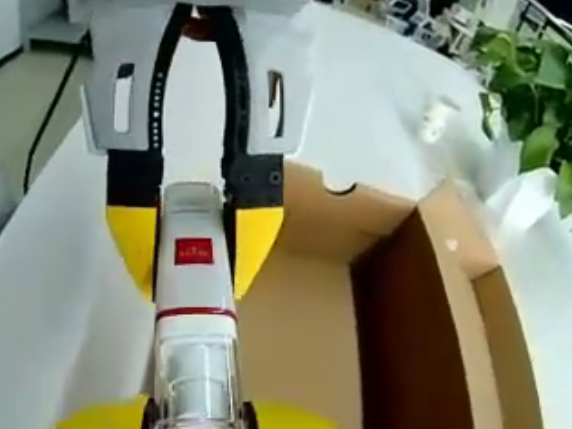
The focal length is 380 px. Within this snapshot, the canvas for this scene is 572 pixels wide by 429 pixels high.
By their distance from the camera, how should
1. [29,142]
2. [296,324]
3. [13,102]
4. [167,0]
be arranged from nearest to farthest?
[167,0]
[296,324]
[29,142]
[13,102]

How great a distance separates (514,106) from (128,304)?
0.57 metres

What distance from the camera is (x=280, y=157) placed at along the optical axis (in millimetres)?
154

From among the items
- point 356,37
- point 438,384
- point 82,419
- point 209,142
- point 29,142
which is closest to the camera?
point 82,419

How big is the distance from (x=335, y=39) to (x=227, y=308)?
3.423 feet

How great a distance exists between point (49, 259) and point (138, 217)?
169mm

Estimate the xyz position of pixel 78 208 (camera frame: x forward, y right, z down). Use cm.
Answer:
(30.0, -17.9, -0.6)

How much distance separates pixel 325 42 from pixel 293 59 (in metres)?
0.89

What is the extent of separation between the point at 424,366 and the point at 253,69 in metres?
0.22

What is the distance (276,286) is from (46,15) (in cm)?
263.5

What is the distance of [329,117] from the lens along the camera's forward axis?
588 millimetres

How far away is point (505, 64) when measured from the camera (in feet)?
1.59

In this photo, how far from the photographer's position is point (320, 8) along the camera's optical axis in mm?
1342

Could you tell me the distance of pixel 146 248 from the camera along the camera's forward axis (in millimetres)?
147

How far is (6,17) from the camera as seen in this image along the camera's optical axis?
1505 millimetres

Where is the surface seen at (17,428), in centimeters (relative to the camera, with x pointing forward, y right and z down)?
(16.3, -15.3, 13.2)

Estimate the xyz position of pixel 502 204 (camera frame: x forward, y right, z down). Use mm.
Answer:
(570, 364, -17)

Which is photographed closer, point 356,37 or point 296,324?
point 296,324

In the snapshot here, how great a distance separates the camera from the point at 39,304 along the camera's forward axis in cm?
22.6

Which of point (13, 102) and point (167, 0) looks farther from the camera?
point (13, 102)

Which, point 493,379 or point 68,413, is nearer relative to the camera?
point 68,413

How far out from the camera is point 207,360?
110 millimetres

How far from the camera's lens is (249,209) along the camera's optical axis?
0.15 meters
